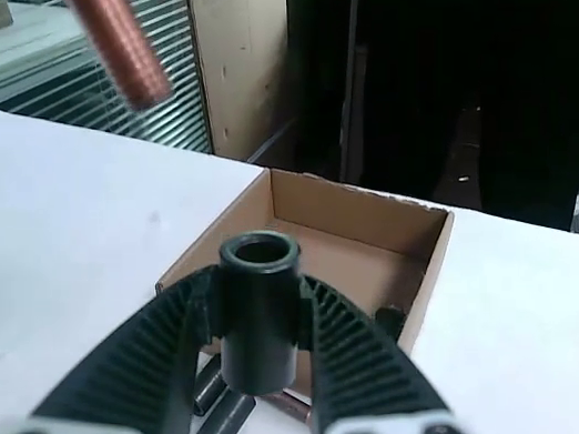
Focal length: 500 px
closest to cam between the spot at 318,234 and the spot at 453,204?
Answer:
spot at 318,234
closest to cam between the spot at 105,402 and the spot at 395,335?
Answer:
spot at 105,402
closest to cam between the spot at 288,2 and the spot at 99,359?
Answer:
spot at 99,359
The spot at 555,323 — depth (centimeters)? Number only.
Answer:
34.7
